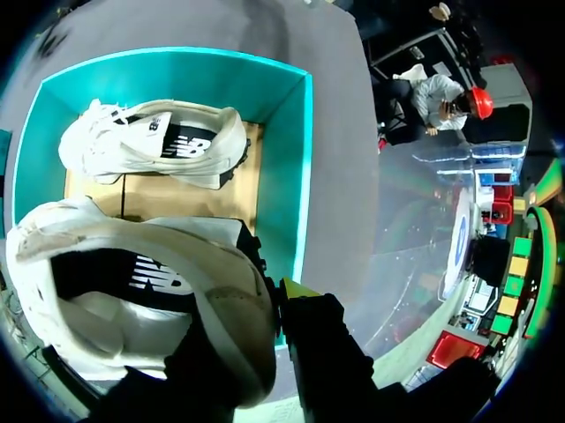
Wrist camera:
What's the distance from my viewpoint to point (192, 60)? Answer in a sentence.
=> In this image, the depth of point (192, 60) is roughly 12.4 cm.
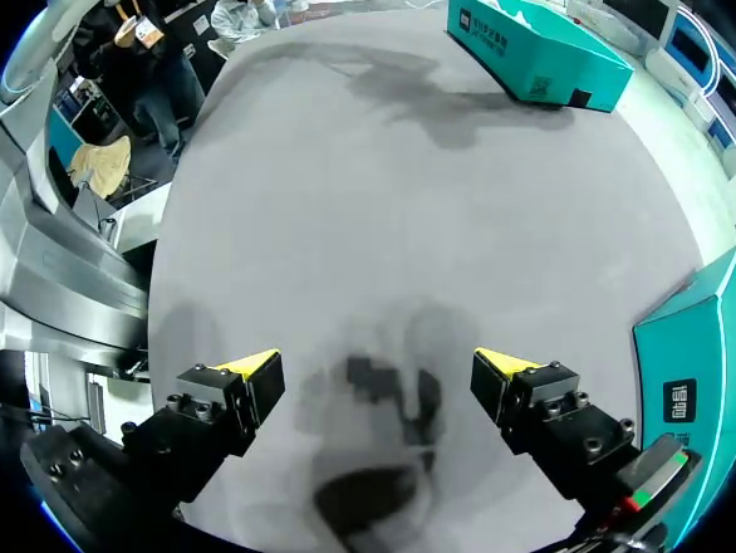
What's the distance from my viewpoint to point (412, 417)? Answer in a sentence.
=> In this image, the depth of point (412, 417) is roughly 21.5 cm.
